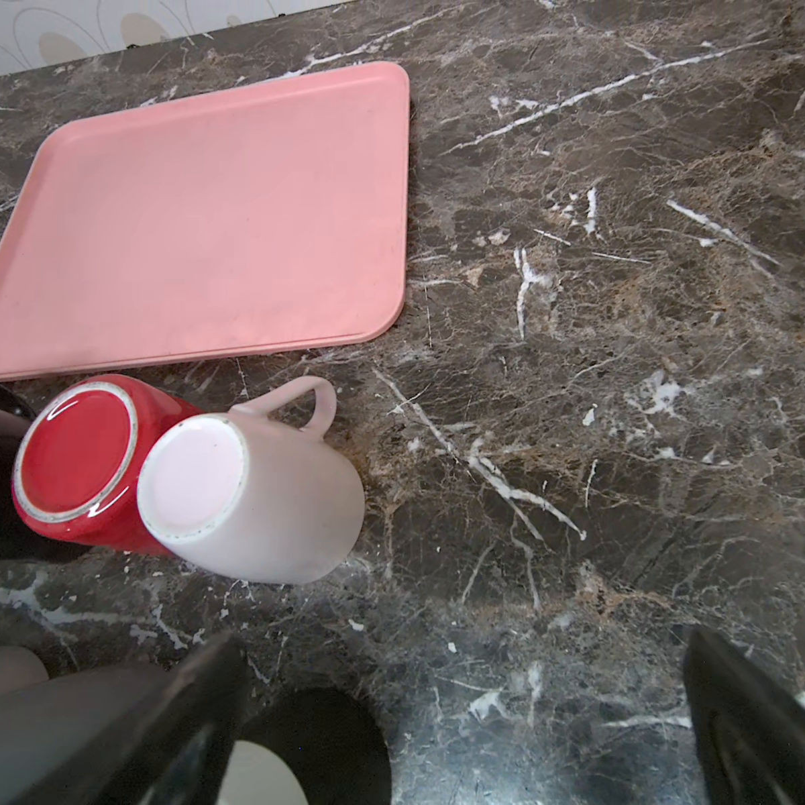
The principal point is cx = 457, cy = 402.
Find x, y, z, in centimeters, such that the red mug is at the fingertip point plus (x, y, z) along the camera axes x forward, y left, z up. 13.8, 19.1, 3.5
